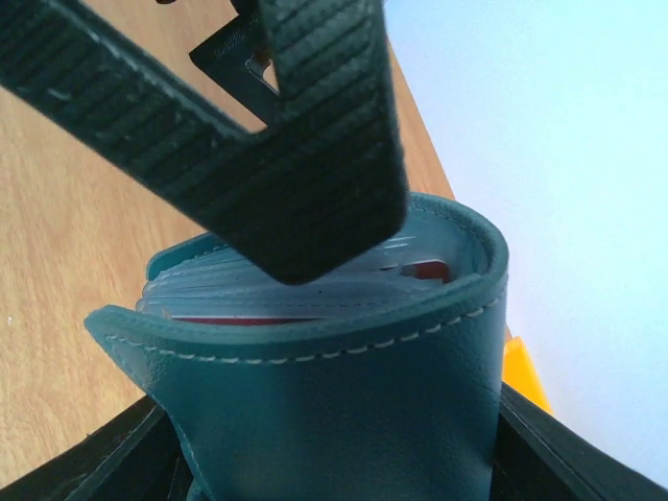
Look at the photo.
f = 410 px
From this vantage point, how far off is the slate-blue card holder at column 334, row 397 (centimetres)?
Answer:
About 5.3 cm.
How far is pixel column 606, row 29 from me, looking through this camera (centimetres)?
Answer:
Looks like 49.6 cm.
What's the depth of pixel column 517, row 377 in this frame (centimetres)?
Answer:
Its depth is about 52.2 cm.
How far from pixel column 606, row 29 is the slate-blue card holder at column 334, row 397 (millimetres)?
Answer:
Looks like 626 mm.
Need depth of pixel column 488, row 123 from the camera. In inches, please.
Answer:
Roughly 24.7 in from the viewpoint.
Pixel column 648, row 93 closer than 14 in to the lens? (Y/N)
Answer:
N.
